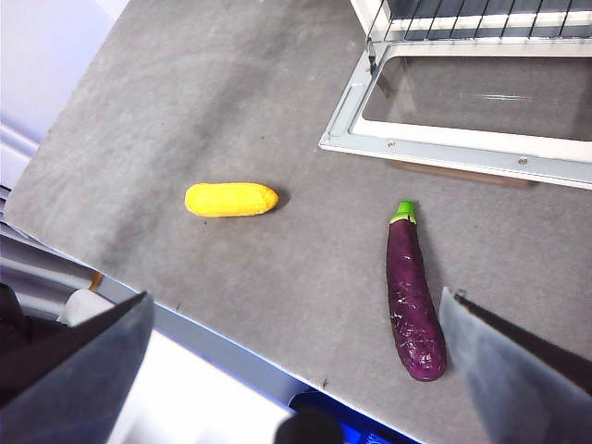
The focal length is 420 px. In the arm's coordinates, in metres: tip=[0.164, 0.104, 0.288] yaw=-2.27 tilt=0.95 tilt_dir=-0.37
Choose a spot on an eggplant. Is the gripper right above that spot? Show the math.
Eggplant: at (420, 344)
Where the gripper would land: (441, 408)
Error right in the image ~ -0.004 m
Error up in the image ~ 0.044 m
Image right, in the arm's axes = (cos(yaw), sin(yaw)) = (cos(-2.27), sin(-2.27)) = (-0.644, -0.765)
Image up, in the arm's axes = (-sin(yaw), cos(yaw)) = (0.765, -0.644)
Move = error right * image right + error up * image up = -0.004 * (-0.644, -0.765) + 0.044 * (0.765, -0.644) = (0.036, -0.025) m
Goal = tip + move = (0.164, 0.104) + (0.036, -0.025) = (0.200, 0.079) m
Distance to move = sqrt(0.036**2 + (-0.025)**2) = 0.044 m
Lined up (within 0.02 m)? 0.044 >= 0.02, so no
